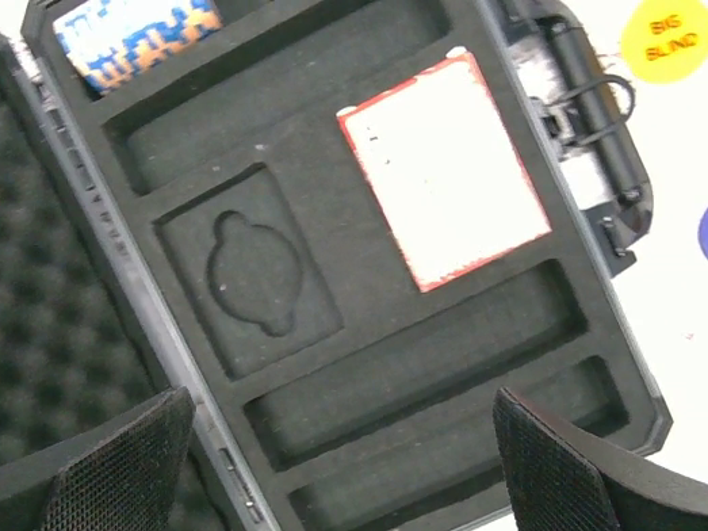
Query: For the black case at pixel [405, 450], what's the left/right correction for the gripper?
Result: Looks like 2.8 centimeters to the right.
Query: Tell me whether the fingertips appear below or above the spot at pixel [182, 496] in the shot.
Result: The fingertips appear above the spot at pixel [182, 496] in the shot.
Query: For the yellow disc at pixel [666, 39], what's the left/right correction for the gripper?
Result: Looks like 17.3 centimeters to the right.
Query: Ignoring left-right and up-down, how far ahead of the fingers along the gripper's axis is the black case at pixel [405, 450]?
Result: Around 5.4 centimeters to go.
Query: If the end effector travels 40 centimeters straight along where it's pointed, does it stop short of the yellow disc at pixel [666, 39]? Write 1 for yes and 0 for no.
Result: 0
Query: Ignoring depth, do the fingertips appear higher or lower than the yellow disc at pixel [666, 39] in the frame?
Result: The fingertips are lower in the frame.
